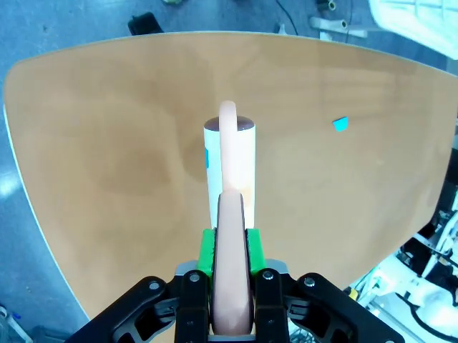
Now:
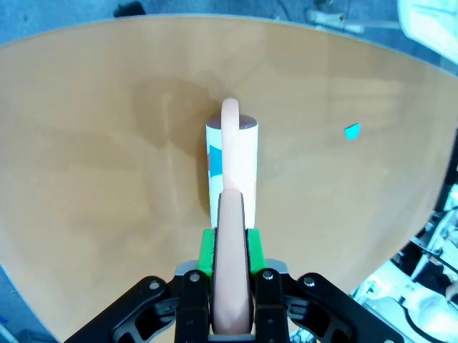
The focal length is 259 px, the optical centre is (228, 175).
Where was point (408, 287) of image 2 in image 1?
[414, 282]
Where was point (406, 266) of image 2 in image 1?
[415, 267]
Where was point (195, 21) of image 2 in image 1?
[200, 36]
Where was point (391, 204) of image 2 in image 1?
[388, 197]
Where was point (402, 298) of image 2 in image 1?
[407, 293]
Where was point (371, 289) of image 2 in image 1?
[377, 285]
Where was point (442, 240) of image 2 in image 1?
[451, 241]
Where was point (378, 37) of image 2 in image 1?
[381, 40]
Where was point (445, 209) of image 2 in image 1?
[453, 209]
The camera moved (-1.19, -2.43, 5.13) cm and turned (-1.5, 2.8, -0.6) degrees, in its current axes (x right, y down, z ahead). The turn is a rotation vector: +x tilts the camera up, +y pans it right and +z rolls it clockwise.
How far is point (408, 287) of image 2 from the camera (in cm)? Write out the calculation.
Same point in image 1: (414, 282)
Lens distortion: too large to triangulate
Depth by eye ≈ 76.8 cm
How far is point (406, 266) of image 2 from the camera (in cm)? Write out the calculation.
Same point in image 1: (415, 267)
Lens distortion: too large to triangulate
Depth by eye ≈ 192.1 cm
